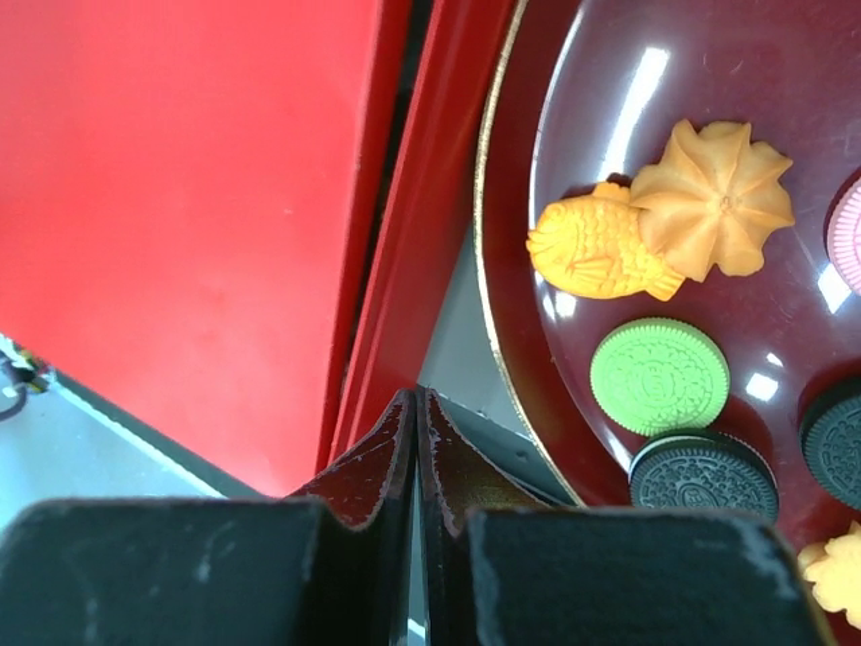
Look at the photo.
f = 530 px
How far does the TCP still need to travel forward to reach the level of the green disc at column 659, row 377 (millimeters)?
21 mm
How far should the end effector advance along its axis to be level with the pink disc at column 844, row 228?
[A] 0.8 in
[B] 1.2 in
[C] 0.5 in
B
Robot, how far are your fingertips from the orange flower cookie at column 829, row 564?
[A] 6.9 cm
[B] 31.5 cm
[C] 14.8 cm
C
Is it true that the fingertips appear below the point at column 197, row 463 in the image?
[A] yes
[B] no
B
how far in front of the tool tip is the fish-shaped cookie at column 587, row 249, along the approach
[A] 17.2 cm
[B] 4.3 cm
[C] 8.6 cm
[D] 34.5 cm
B
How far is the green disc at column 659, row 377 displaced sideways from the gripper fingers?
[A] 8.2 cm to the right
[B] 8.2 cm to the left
A
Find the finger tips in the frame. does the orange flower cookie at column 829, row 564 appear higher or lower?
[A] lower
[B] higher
A
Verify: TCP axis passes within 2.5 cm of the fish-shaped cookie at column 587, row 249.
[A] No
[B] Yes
A
